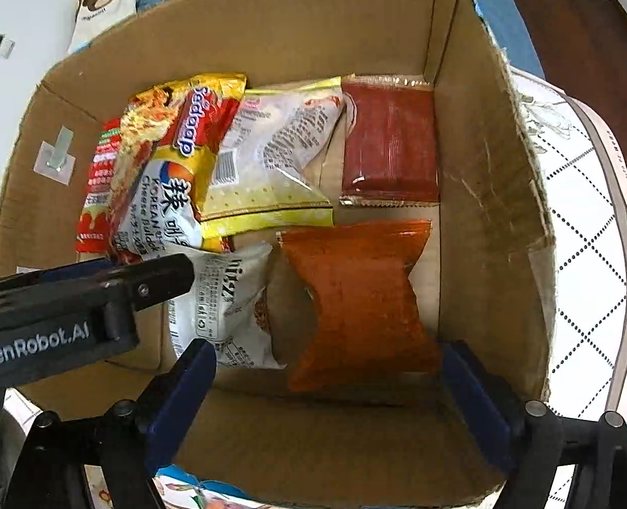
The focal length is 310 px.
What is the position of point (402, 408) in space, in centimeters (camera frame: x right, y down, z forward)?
(5.4, 9.5, 17.1)

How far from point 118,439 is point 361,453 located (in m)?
0.098

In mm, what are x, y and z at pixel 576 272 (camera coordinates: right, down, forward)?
(181, 12, 158)

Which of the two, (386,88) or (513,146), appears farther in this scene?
(386,88)

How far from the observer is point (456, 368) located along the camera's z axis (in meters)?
0.098

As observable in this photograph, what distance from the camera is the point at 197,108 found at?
0.657ft

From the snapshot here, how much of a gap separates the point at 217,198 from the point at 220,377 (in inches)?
4.82

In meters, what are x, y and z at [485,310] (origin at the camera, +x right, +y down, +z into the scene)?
(0.074, 0.024, 0.118)

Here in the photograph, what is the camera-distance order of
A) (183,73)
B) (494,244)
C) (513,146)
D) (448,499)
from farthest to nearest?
(183,73) > (494,244) > (513,146) > (448,499)

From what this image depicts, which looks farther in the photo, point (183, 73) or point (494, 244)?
point (183, 73)

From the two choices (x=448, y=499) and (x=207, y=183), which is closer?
(x=448, y=499)

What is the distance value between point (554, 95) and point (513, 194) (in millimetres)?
247

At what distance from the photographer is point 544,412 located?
0.062m

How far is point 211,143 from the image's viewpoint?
8.00 inches

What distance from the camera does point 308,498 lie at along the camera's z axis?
81 millimetres

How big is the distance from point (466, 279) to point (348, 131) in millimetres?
110

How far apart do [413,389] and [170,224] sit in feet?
0.619

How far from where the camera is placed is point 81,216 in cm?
23.7

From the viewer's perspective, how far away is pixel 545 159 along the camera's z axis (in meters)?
0.176

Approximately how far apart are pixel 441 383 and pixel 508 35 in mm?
748

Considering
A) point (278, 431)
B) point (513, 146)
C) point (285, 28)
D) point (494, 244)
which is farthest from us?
point (285, 28)

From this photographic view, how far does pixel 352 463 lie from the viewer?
0.106 metres

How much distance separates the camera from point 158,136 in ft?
0.649
